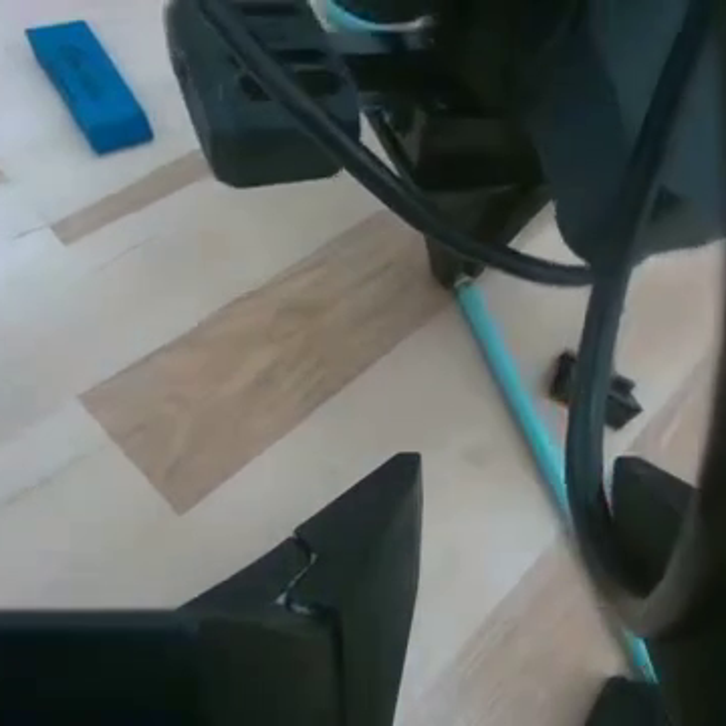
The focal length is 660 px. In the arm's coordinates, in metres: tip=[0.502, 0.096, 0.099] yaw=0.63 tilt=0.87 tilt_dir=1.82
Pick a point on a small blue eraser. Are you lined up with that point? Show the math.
Small blue eraser: pixel (73, 57)
Spot straight below the gripper: (350, 566)
Gap right in the image: about -0.111 m
Gap up in the image: about 0.160 m
Image right, in the arm's axes = (cos(yaw), sin(yaw)) = (cos(0.63), sin(0.63)) = (0.808, 0.589)
Image up, in the arm's axes = (-sin(yaw), cos(yaw)) = (-0.589, 0.808)
Move = gap right * image right + gap up * image up = -0.111 * (0.808, 0.589) + 0.160 * (-0.589, 0.808) = (-0.184, 0.064) m
Target = tip + move = (0.502, 0.096) + (-0.184, 0.064) = (0.318, 0.160) m
Length of the move = sqrt((-0.184)^2 + 0.064^2) = 0.195 m
Lined up (within 0.02 m)? 0.195 >= 0.02, so no
